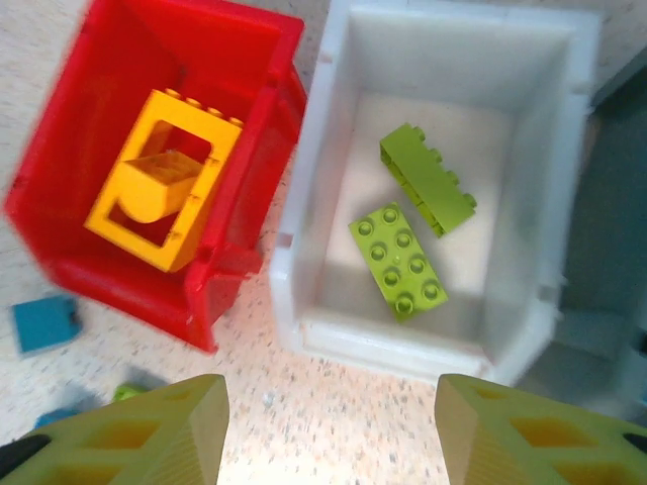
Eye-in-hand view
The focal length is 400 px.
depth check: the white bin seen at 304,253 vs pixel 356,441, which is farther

Pixel 356,441.

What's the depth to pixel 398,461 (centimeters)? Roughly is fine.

About 23 centimeters.

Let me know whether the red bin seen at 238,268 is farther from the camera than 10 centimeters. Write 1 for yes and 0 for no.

1

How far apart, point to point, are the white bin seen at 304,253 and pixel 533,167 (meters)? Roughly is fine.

About 0.12 meters.

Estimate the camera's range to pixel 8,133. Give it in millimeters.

About 303 millimeters.

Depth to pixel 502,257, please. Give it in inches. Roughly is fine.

About 8 inches.

